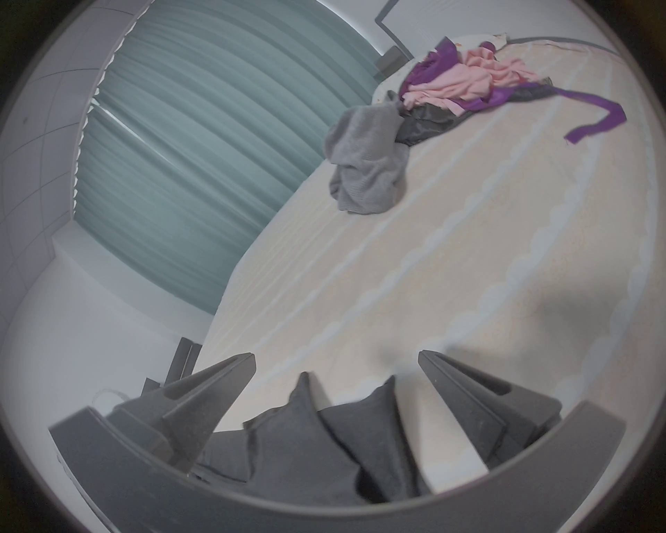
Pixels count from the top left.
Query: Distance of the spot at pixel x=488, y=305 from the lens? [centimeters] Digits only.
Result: 9.5
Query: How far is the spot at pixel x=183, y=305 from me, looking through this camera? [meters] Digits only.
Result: 2.009
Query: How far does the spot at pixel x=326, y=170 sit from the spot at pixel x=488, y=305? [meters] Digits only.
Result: 0.784
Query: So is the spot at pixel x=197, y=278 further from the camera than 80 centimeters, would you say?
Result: Yes.
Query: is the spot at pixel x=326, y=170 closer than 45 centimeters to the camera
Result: No.
